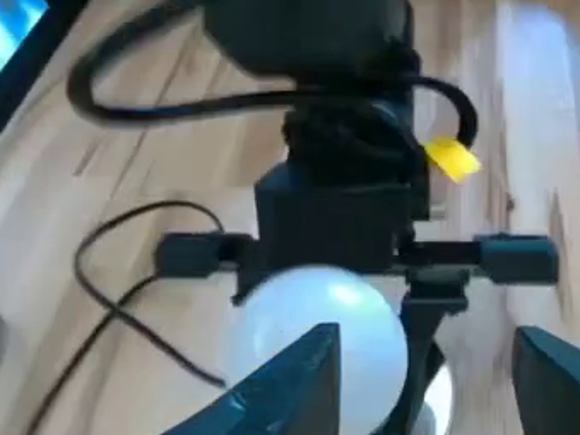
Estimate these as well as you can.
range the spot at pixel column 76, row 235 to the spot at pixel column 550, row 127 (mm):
357
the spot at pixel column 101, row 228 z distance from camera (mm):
430
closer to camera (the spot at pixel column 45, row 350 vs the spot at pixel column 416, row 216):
spot at pixel column 416, row 216
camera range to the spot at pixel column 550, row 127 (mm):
389
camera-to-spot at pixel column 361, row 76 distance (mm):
185
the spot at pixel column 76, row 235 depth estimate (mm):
430
